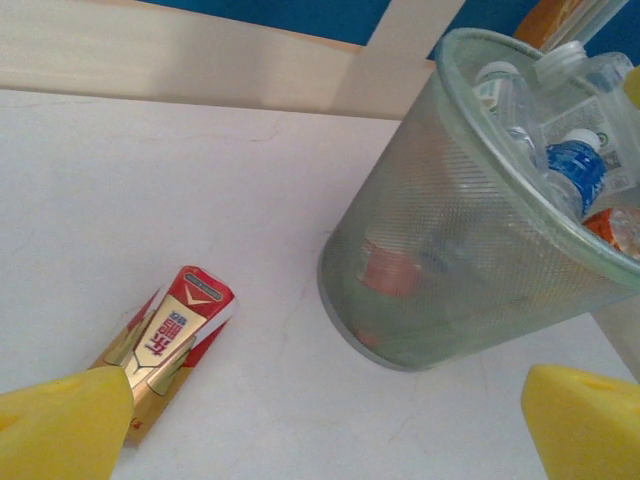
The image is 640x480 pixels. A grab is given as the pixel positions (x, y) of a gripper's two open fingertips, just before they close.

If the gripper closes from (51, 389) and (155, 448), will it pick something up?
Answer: No

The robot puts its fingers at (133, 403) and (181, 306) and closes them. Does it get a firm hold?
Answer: No

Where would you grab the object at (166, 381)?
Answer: [[118, 319], [204, 377]]

